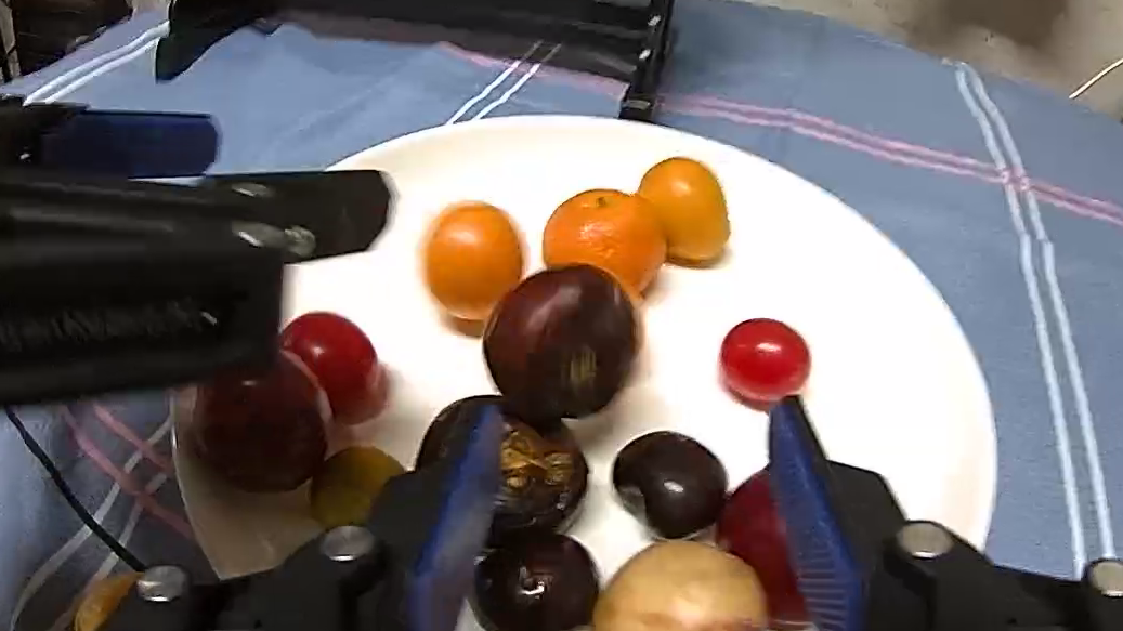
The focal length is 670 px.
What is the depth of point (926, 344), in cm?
21.7
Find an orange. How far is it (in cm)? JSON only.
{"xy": [680, 191], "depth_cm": 25.3}
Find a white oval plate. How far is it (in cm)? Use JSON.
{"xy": [897, 396], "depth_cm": 21.0}
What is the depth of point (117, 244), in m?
0.062
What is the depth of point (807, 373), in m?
0.205
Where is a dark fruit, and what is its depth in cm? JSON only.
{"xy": [668, 478], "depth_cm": 16.1}
